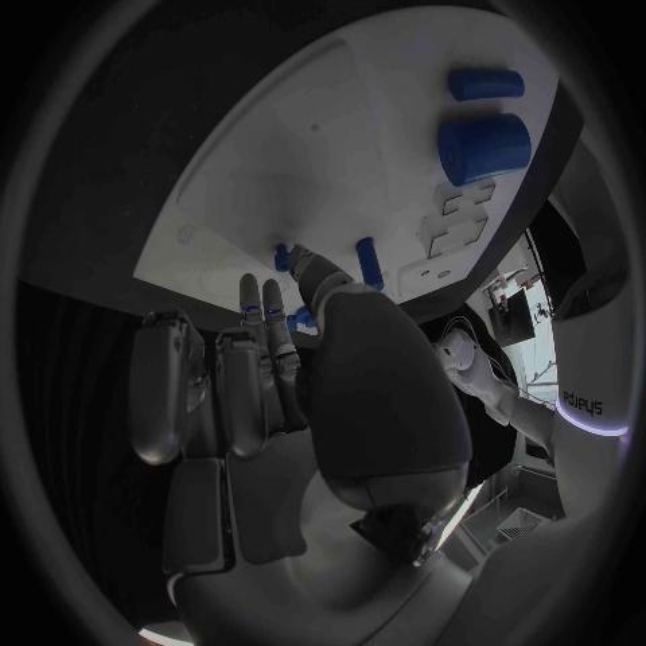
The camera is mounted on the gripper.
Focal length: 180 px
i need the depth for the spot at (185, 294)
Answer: Around 175 mm
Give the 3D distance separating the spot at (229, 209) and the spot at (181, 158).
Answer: Around 41 mm
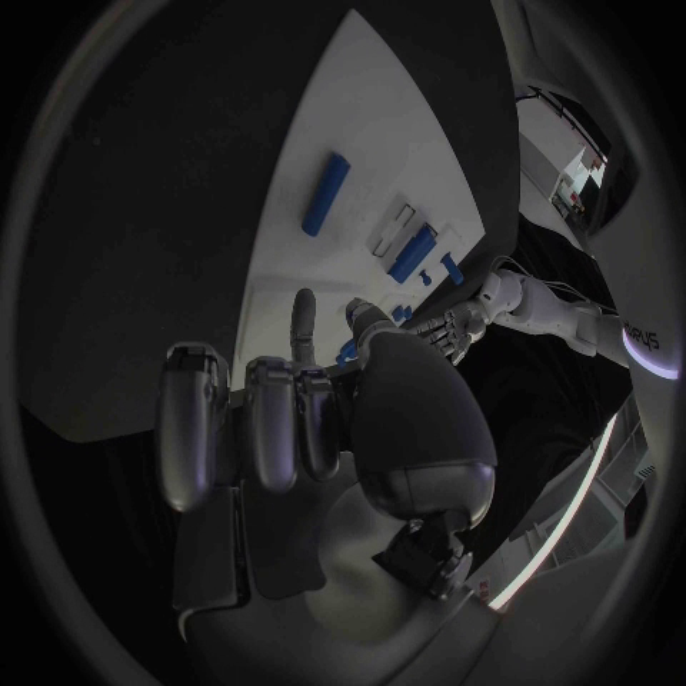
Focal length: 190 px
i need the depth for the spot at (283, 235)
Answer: Around 141 mm
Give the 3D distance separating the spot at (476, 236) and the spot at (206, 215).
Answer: Around 420 mm
